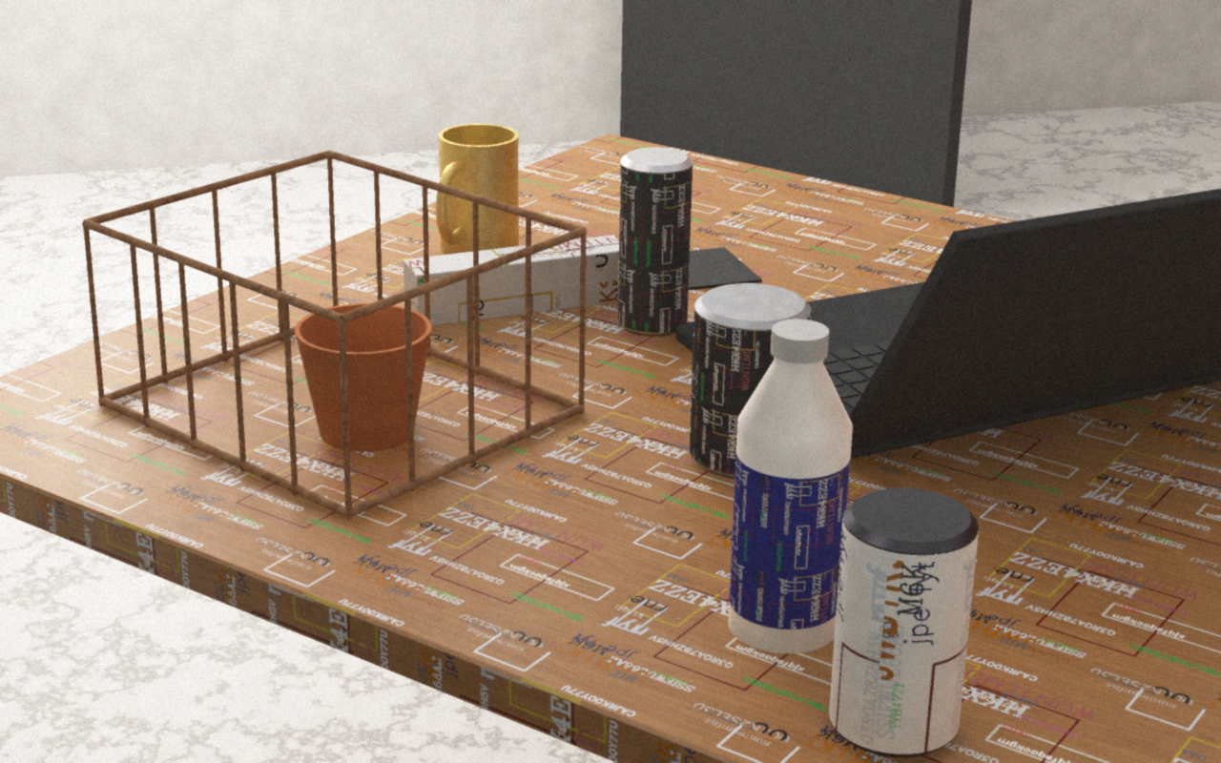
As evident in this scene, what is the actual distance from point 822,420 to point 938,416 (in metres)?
0.294

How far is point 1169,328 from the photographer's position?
1.359m

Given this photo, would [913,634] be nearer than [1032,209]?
Yes

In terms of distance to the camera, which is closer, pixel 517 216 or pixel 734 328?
pixel 734 328

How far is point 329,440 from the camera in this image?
4.366ft

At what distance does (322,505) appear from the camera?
1.247 meters

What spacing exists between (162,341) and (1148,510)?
2.210 ft

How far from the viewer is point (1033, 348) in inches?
51.36

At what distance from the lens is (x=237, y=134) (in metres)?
4.028

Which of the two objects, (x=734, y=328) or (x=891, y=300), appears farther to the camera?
(x=891, y=300)

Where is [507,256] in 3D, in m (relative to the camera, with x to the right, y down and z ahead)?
(-0.065, -0.080, 1.282)

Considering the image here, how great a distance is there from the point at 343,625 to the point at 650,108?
3.010m

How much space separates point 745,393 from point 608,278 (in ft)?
1.066

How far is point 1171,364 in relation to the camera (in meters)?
1.407

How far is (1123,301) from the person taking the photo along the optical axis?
1.300m

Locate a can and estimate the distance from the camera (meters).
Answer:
(654,240), 1.482 meters

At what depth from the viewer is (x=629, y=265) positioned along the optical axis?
1498mm

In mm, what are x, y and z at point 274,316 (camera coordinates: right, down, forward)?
(-257, -50, 1542)
